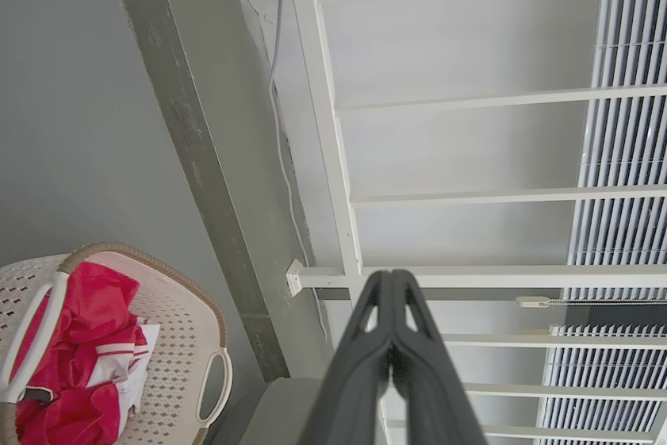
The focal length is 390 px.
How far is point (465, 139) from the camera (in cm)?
97.1
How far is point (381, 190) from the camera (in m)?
1.06
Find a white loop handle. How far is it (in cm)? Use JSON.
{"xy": [12, 387], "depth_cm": 28.1}
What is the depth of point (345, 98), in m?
0.95
